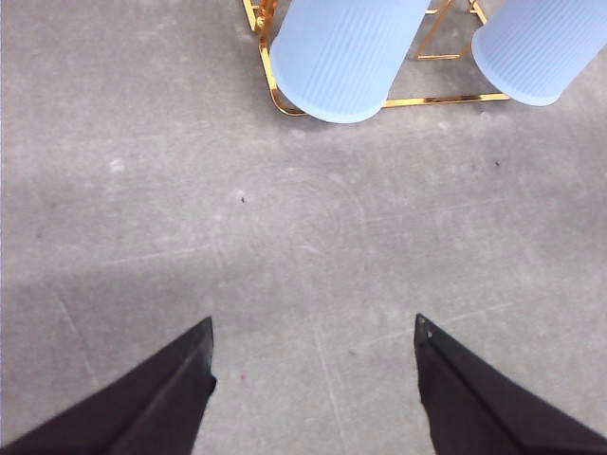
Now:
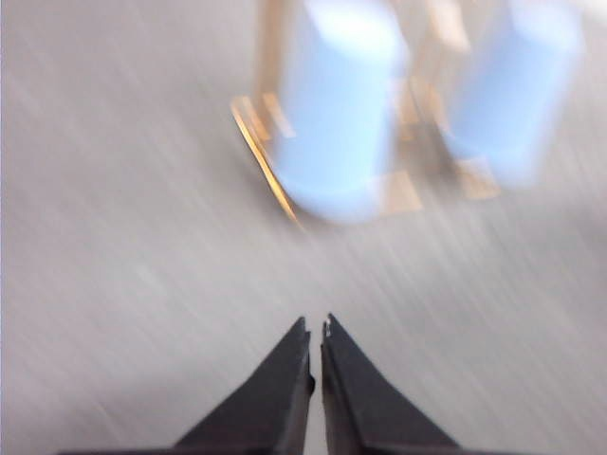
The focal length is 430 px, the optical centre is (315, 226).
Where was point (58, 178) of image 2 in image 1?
[3, 13]
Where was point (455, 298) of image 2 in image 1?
[430, 219]
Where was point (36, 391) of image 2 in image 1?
out of view
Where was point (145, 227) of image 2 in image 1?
[103, 91]
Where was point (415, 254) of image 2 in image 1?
[401, 166]
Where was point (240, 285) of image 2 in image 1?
[206, 177]
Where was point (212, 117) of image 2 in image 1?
out of view
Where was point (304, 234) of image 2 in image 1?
[285, 126]
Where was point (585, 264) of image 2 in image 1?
[571, 200]
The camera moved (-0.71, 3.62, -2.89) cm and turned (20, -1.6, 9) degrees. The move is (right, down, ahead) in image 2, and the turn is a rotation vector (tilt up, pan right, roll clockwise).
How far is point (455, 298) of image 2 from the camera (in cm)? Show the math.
In image 1: (430, 219)
Lens distortion: small
Without the rotation = (430, 219) rotated by (-20, 1.6, -9) degrees = (459, 354)
Disparity in y = 354 − 298 = 56 px
Pixels from centre = 354 − 226 = 128 px
Depth = (focal length × move down − pixels from centre × move ahead) / disparity = (430 × 3.62 − 128 × (-2.89)) / 56 = (1556.6 − (-369.92)) / 56 = 1926.52 / 56 = 34.4 cm
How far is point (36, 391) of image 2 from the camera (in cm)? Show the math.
In image 1: out of view, so can't triangulate
Depth by eye ≈ 24.2 cm
